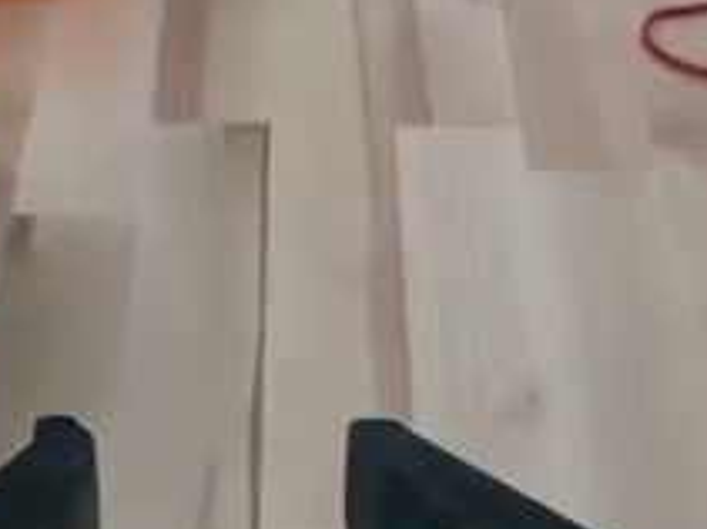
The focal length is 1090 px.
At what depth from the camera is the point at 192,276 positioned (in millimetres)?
348

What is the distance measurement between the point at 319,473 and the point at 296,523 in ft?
0.054

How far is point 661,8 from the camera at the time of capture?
44.1cm

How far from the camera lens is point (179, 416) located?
317 mm

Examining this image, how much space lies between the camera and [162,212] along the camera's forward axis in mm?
362

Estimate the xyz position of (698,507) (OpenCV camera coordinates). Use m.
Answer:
(0.090, 0.066, 0.317)

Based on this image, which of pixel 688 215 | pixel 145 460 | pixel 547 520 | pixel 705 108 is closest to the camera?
pixel 547 520

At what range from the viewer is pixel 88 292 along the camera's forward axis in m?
0.340

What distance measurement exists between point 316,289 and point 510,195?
76mm

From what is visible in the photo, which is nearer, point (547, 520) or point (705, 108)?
point (547, 520)

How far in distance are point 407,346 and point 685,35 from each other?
0.177 metres

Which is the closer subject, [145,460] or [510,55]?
[145,460]

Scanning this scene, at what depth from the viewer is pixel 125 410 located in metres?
0.316

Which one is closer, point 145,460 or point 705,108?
point 145,460

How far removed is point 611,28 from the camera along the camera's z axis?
1.422ft

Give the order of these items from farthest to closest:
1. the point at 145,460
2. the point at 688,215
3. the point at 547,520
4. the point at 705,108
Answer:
the point at 705,108
the point at 688,215
the point at 145,460
the point at 547,520

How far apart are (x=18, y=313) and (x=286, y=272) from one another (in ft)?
0.285

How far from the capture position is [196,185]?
0.370 meters

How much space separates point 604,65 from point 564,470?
168 millimetres

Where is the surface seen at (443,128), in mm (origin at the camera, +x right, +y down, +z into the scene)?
(29, -47, 396)

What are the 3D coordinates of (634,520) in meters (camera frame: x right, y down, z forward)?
(0.073, 0.069, 0.313)

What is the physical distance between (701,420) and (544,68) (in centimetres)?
14.6

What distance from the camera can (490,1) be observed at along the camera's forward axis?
0.439 m
